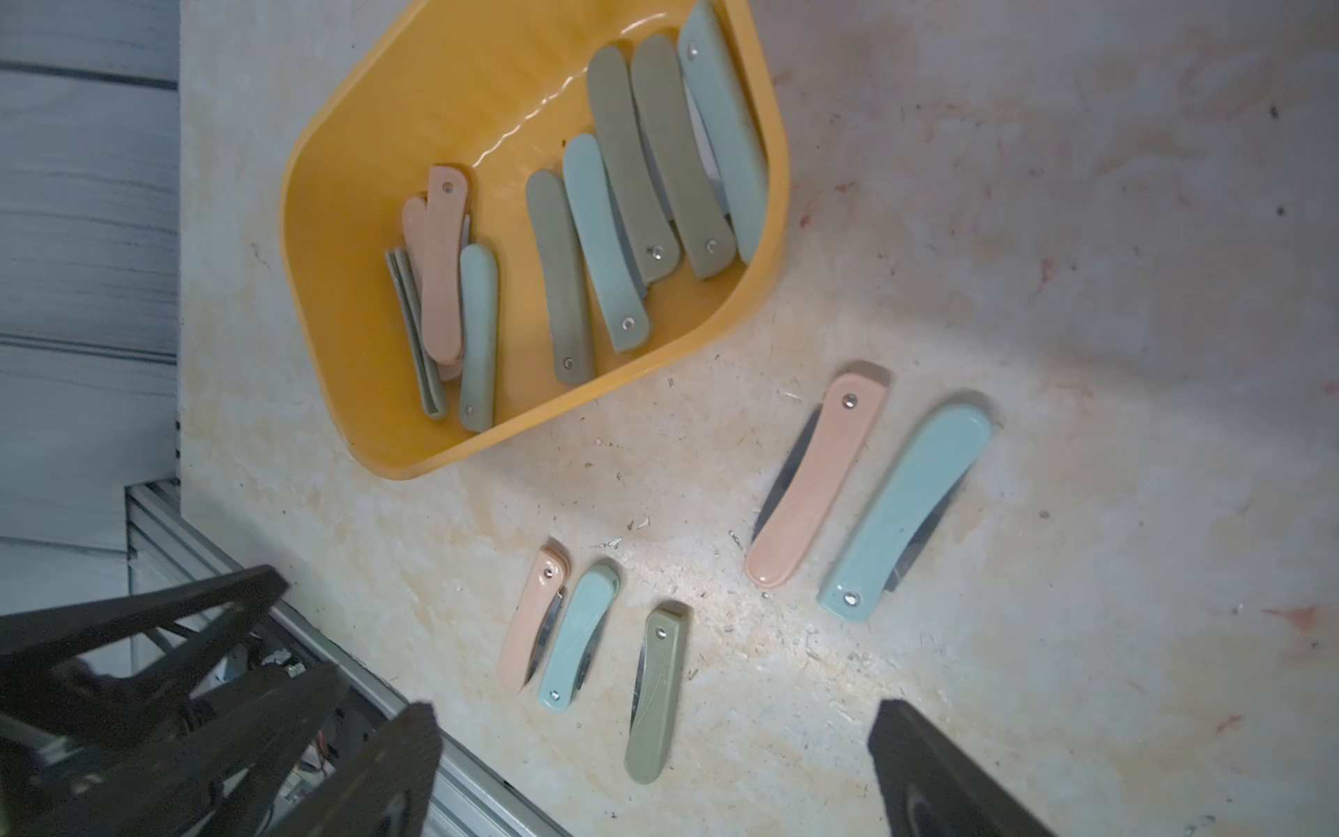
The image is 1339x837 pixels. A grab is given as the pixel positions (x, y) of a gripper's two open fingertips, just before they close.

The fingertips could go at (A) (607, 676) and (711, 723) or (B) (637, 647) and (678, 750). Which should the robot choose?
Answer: A

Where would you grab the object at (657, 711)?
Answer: [[621, 677], [697, 713]]

